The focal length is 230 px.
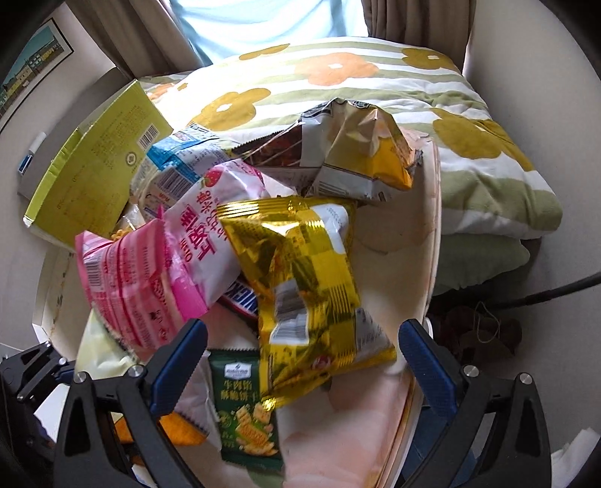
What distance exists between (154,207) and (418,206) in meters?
0.224

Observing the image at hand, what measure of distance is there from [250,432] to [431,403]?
0.121 m

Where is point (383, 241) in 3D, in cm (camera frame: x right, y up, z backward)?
(6.1, 1.1, -16.4)

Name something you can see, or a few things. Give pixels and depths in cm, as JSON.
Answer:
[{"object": "gold packet", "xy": [304, 278], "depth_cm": 10.7}]

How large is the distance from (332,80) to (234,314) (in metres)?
0.723

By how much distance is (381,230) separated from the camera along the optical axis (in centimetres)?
16.7

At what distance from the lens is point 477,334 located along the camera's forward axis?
1.445 feet

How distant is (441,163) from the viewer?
32.0 centimetres

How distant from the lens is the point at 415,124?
365mm

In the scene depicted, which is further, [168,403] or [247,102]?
[247,102]

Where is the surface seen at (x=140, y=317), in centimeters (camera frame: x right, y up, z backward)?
(-11.6, -4.3, -13.2)

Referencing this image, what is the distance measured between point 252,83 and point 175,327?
84.2cm

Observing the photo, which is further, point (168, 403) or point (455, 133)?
point (455, 133)

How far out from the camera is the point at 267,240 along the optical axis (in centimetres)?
11.6

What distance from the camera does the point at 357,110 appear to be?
0.396 ft

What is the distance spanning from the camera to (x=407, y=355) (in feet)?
0.317

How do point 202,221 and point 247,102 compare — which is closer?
point 202,221

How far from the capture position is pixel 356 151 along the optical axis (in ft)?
0.405
